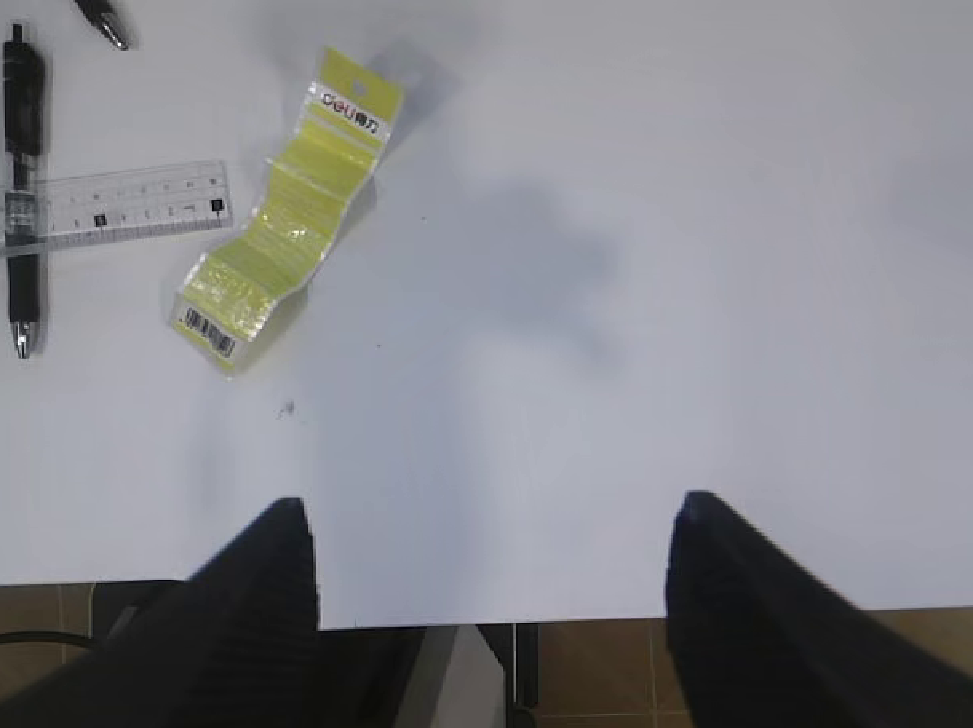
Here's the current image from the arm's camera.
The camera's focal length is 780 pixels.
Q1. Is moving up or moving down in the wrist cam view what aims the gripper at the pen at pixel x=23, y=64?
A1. up

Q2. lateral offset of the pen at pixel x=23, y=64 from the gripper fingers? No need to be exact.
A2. 8 in left

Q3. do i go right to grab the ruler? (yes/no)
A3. no

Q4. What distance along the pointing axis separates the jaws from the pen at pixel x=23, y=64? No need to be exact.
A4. approximately 11 in

